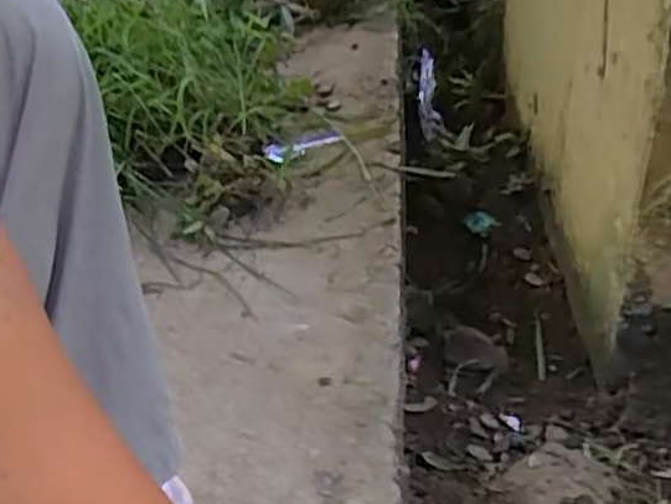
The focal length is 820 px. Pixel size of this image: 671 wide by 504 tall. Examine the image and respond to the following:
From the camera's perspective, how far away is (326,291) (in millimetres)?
852

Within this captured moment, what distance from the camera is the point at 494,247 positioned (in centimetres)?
109.3

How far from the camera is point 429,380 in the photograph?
35.58 inches

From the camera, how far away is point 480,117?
134.5cm

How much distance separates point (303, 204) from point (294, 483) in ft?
1.289

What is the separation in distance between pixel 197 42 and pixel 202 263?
14.04 inches

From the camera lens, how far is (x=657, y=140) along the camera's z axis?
0.674 meters

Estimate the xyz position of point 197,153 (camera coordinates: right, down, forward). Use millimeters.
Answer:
(-161, -115, 954)

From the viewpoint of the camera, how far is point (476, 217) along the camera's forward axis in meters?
1.148

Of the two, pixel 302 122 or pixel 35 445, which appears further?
pixel 302 122

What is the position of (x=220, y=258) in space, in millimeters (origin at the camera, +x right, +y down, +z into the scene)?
(-127, 8, 897)

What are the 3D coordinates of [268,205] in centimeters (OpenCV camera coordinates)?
(-7.8, -5.4, 95.3)

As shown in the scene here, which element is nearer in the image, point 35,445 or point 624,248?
point 35,445

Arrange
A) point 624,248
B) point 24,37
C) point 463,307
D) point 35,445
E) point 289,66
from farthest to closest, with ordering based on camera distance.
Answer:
point 289,66 > point 463,307 > point 624,248 > point 24,37 > point 35,445

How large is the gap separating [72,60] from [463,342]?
0.640 meters

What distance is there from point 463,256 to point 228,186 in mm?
338

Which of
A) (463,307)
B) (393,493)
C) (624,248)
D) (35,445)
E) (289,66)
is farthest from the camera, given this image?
(289,66)

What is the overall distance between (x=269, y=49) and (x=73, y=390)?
1.037 metres

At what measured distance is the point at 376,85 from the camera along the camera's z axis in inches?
47.08

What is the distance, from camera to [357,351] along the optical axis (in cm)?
76.7

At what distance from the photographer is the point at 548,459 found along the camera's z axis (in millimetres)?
780

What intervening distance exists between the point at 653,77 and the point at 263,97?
1.774 ft

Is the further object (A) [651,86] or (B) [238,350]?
(B) [238,350]
